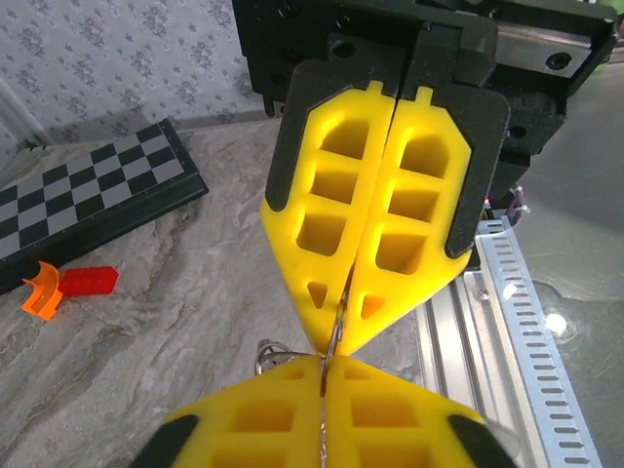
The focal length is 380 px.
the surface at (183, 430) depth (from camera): 6.1 cm
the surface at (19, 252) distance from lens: 50.3 cm
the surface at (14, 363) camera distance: 44.5 cm
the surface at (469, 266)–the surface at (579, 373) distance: 14.1 cm
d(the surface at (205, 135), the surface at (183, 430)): 68.0 cm
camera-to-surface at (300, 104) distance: 9.2 cm
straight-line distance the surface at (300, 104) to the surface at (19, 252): 57.0 cm
